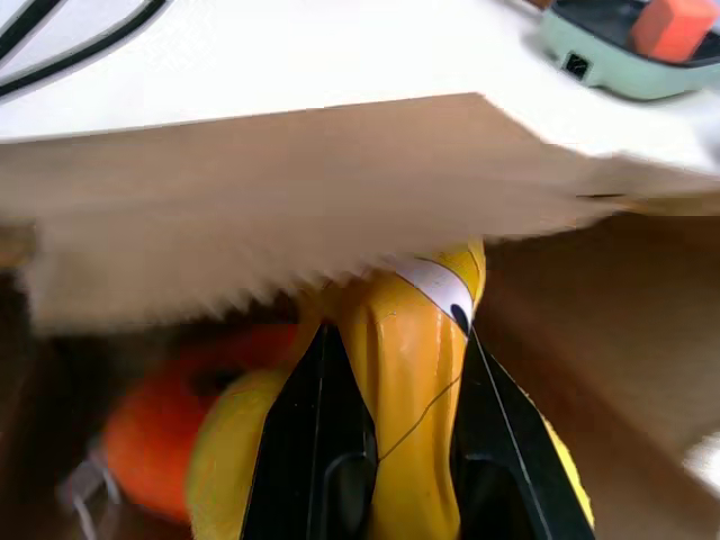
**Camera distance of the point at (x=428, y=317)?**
6.4 centimetres

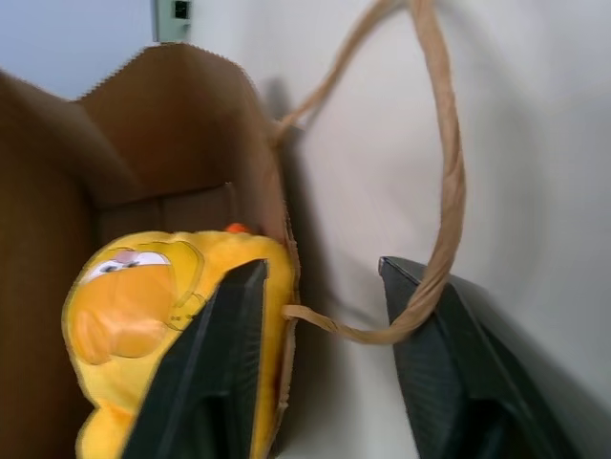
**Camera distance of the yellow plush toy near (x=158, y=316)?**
14.2 centimetres

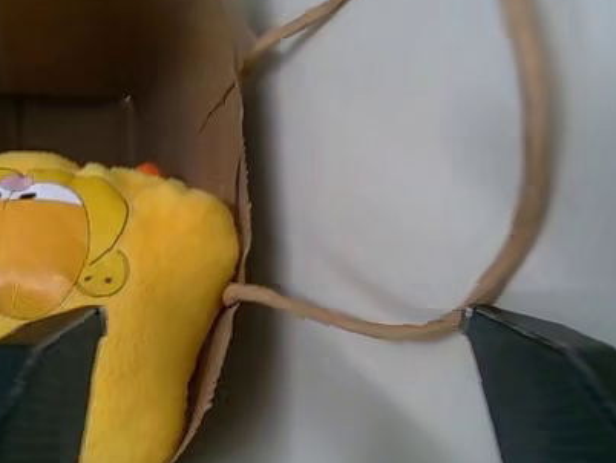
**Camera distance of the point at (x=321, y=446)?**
15.2 centimetres

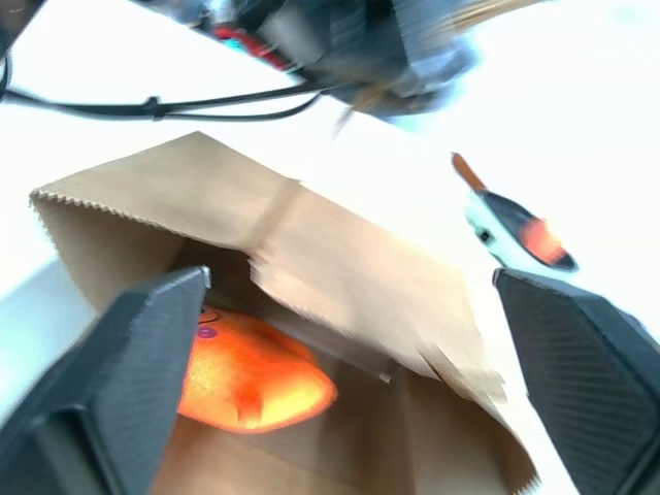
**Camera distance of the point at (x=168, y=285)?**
7.9 centimetres

